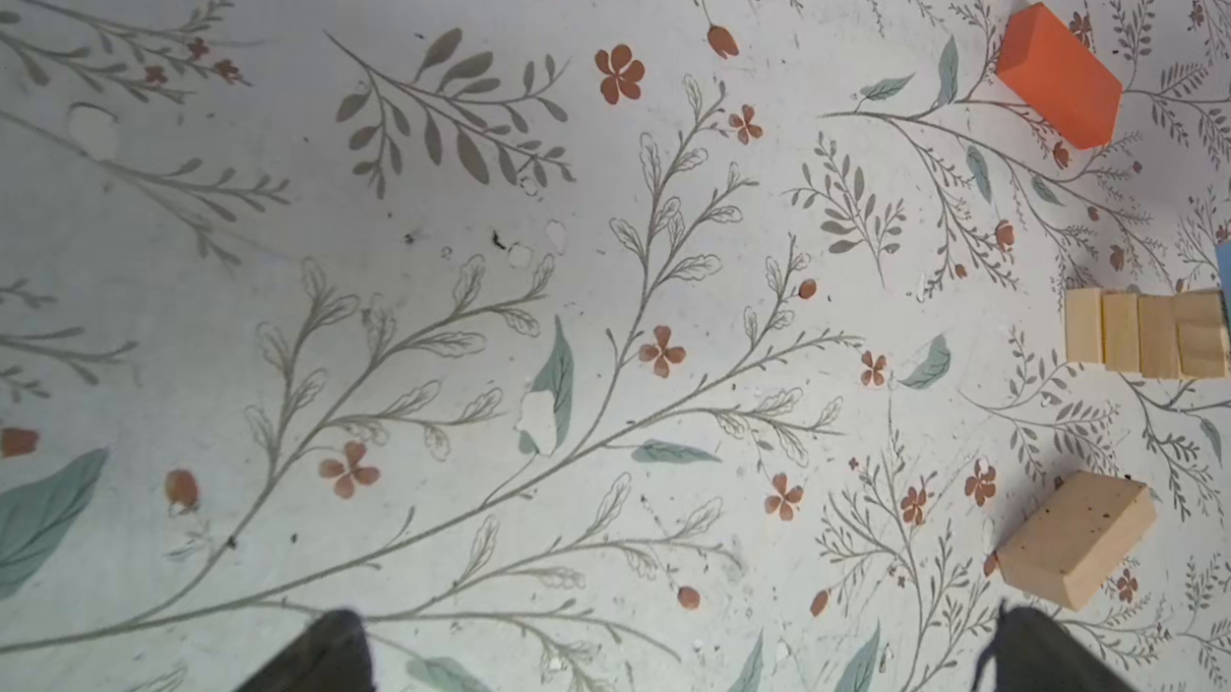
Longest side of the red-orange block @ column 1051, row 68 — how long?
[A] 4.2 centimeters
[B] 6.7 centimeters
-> B
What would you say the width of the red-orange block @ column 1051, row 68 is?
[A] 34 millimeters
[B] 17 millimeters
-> A
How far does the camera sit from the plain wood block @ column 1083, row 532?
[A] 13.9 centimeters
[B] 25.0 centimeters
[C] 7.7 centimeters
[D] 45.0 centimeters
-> B
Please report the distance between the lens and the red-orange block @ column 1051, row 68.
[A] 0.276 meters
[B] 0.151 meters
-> A
